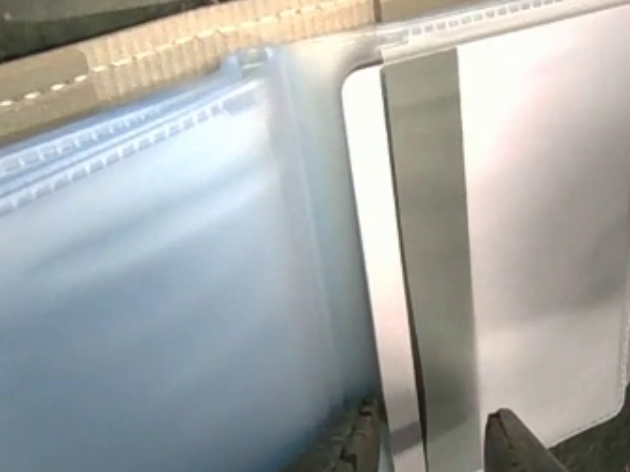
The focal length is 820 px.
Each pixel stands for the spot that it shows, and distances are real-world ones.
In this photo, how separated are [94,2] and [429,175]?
53mm

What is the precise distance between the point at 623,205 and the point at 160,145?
88 mm

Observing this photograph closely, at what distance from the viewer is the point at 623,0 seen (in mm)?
138

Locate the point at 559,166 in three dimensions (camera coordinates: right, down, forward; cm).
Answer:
(4.3, -1.2, 13.9)

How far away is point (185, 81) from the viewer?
4.37 inches

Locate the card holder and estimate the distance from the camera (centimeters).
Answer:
[220, 29], 11.3 centimeters

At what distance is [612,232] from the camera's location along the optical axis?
0.497ft

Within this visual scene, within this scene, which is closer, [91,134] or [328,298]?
[91,134]

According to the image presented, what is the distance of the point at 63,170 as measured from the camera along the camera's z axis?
0.103 meters

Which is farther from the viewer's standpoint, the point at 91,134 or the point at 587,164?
the point at 587,164

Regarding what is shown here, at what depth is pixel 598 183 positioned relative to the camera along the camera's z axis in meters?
0.145

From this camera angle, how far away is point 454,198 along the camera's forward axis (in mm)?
132

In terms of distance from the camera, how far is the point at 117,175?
0.106 m

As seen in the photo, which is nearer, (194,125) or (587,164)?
(194,125)

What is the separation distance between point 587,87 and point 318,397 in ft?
0.227

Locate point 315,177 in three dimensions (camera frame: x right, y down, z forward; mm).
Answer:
(0, -8, 121)

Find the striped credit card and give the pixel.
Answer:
[540,207]

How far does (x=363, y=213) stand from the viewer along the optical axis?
12.6cm

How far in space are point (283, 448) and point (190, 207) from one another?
4.4 centimetres
